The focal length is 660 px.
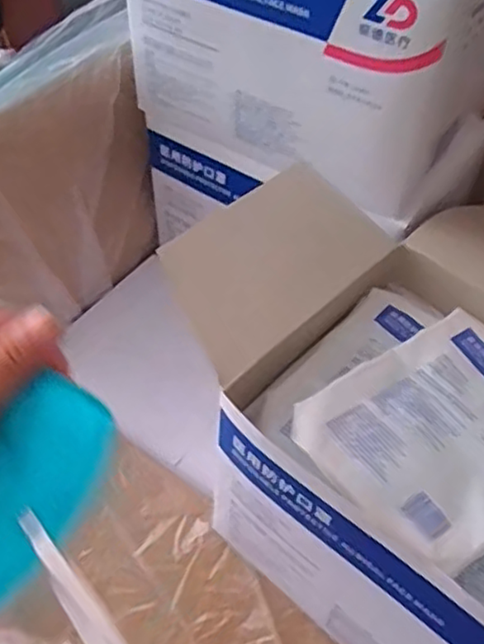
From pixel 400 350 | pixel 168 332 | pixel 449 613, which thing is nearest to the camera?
pixel 449 613

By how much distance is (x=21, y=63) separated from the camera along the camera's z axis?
0.528 meters

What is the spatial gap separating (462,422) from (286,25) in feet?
0.949

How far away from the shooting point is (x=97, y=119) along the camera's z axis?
0.558m

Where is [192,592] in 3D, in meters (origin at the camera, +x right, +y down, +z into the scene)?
(-0.038, 0.206, 0.501)

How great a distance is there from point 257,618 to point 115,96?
44.2cm

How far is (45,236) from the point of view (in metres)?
0.552

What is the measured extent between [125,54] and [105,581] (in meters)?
0.439

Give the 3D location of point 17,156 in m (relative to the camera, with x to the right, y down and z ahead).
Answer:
(-0.174, -0.129, 0.514)

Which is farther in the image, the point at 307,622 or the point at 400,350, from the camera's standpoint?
the point at 307,622

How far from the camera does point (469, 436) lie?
39.7cm

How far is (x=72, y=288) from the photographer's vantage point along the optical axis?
2.014ft

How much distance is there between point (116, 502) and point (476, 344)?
305 millimetres

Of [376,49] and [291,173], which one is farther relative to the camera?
[291,173]

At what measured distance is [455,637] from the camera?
0.333m

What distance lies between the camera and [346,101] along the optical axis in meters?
0.458

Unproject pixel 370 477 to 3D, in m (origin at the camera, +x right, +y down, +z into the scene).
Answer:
(0.072, 0.087, 0.368)

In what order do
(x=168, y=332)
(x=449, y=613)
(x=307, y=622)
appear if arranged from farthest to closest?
(x=168, y=332) > (x=307, y=622) > (x=449, y=613)

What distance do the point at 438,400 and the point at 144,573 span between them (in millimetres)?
266

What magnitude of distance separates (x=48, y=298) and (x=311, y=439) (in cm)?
31.4

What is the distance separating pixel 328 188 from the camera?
1.630 ft

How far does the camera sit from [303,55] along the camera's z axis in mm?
453

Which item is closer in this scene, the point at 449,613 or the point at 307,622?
the point at 449,613
